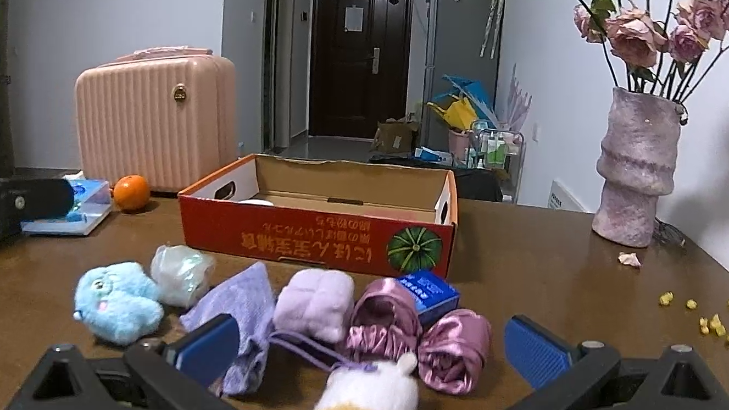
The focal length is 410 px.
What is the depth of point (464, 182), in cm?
131.7
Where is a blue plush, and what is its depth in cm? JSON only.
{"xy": [114, 300], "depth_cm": 29.7}
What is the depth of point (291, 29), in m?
3.845
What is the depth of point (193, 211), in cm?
45.3
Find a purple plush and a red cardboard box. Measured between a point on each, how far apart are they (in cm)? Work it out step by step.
Purple plush: at (316, 302), depth ~ 29.3 cm
Red cardboard box: at (386, 220), depth ~ 41.8 cm
Offset across the image ~ 8.1 cm
Depth offset = 41.8 - 29.3 = 12.5 cm
Total distance = sqrt(offset across the image**2 + depth offset**2) = sqrt(8.1**2 + 12.5**2) = 14.9 cm
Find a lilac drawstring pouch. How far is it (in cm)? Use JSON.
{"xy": [245, 295], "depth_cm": 30.5}
